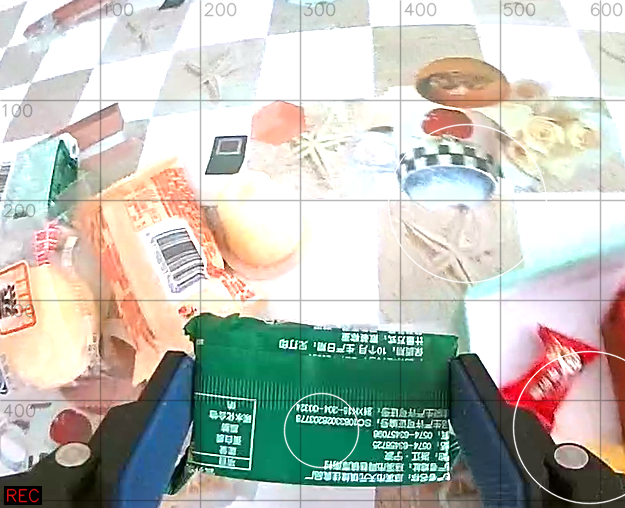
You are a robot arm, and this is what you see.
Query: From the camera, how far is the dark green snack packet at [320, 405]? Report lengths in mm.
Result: 112
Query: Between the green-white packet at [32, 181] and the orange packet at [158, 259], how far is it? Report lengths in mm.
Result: 109
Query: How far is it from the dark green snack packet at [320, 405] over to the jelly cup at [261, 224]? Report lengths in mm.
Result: 104
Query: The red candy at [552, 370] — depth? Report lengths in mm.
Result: 165
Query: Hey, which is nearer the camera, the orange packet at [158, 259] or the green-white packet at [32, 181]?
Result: orange packet
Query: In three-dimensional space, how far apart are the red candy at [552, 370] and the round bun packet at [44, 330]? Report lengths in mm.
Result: 207
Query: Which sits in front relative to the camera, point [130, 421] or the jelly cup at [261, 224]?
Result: point [130, 421]
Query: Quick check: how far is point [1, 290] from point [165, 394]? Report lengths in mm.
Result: 148
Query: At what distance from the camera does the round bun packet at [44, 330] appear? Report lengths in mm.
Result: 185
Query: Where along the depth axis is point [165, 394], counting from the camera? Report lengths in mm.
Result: 95
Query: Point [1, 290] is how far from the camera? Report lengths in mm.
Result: 190
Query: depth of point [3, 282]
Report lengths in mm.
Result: 191
